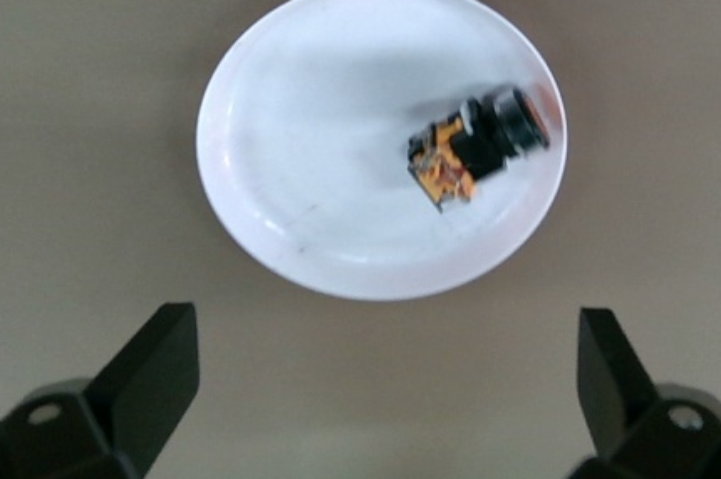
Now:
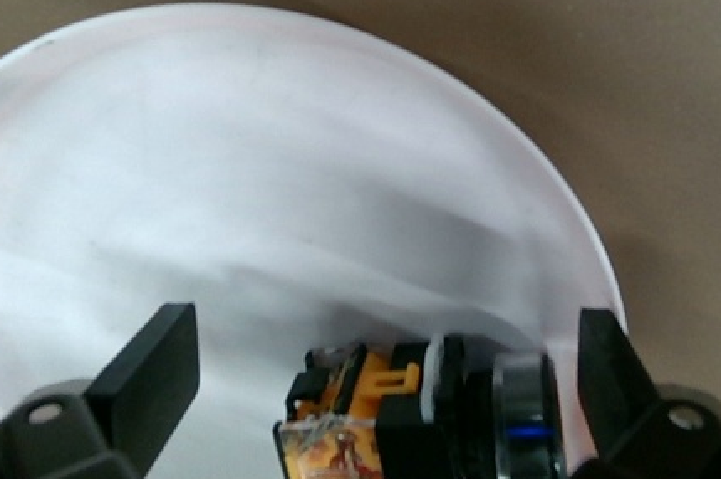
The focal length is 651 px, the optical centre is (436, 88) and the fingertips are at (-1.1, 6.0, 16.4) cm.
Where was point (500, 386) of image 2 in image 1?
[499, 110]
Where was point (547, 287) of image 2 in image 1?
[503, 58]
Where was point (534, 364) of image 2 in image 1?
[510, 96]
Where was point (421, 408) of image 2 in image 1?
[466, 130]
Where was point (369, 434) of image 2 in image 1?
[449, 151]
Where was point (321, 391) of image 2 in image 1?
[421, 148]
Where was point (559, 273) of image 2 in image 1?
[506, 50]
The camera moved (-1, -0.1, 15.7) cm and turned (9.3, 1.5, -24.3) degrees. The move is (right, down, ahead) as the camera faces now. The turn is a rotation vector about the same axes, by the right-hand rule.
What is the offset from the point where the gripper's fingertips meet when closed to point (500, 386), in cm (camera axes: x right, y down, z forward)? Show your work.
Match in image 1: (499, 110)
Lens distortion: small
Without the rotation = (499, 110) rotated by (-9.3, -1.5, 24.3) degrees = (446, 235)
Parallax in y = 235 - 386 = -151 px
Pixels from centre = 235 - 88 = 147 px
Depth = (focal length * move down - pixels from centre * move ahead) / parallax = (651 * (-0.1) - 147 * 15.7) / (-151) = (-65.1 - 2307.9) / (-151) = -2373 / (-151) = 15.7 cm
Right of the camera = (x - centre x) * depth / focal length = (500 - 436) * 15.7 / 651 = 1.5 cm
Down from the camera = (y - centre y) * depth / focal length = (386 - 88) * 15.7 / 651 = 7.2 cm
From the fingertips = (right, down, depth) - fingertips = (1.5, 7.2, 15.7) - (-1.1, 6.0, 16.4) = (2.6, 1.2, -0.7) cm
Would the fingertips close on that exact spot? maybe
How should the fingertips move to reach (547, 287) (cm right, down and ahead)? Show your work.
Match in image 1: (503, 58)
Lens distortion: small
Without the rotation = (503, 58) rotated by (-9.3, -1.5, 24.3) degrees = (471, 188)
Parallax in y = 188 - 287 = -99 px
Pixels from centre = 188 - 88 = 100 px
Depth = (focal length * move down - pixels from centre * move ahead) / parallax = (651 * (-0.1) - 100 * 15.7) / (-99) = (-65.1 - 1570) / (-99) = -1635.1 / (-99) = 16.5 cm
Right of the camera = (x - centre x) * depth / focal length = (547 - 436) * 16.5 / 651 = 2.8 cm
Down from the camera = (y - centre y) * depth / focal length = (287 - 88) * 16.5 / 651 = 5.0 cm
From the fingertips = (right, down, depth) - fingertips = (2.8, 5.0, 16.5) - (-1.1, 6.0, 16.4) = (3.9, -1.0, 0.1) cm
Would the fingertips close on that exact spot? maybe
